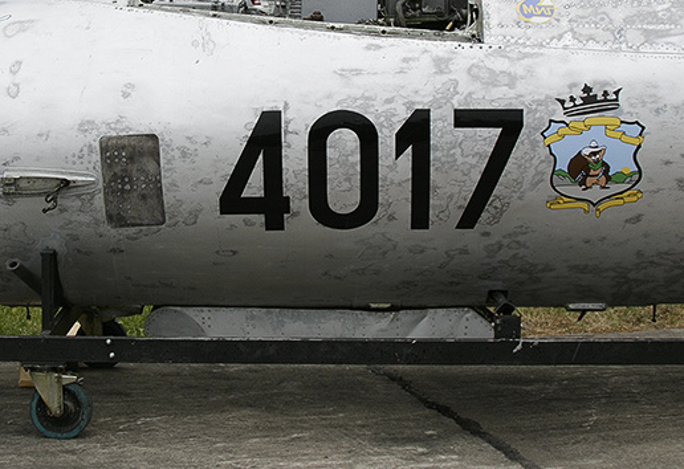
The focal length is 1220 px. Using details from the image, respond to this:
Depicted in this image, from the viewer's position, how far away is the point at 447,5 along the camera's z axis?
5.67 metres

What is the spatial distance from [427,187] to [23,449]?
6.70ft

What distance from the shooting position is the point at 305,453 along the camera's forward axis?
5.18m

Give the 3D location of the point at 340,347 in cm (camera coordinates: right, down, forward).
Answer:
(-1, 46, 500)

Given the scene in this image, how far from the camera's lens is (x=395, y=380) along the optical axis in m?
6.30

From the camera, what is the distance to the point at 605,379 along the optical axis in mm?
6395

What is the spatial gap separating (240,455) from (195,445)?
0.76ft

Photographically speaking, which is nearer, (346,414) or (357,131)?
(357,131)

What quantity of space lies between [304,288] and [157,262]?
0.63 meters

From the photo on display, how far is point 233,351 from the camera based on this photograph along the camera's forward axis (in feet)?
16.5

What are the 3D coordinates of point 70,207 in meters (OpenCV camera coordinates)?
(-1.11, -0.11, 4.93)

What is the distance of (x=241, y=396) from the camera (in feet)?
19.6

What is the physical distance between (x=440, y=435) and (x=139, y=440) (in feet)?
4.31

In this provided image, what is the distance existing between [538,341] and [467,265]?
0.42 meters

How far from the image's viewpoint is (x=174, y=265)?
5.11 m

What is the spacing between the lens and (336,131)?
4.87m

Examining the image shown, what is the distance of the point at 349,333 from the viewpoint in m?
5.28

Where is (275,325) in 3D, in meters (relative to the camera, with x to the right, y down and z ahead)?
(-0.29, 0.39, 5.31)

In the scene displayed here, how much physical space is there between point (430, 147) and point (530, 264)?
2.28 feet
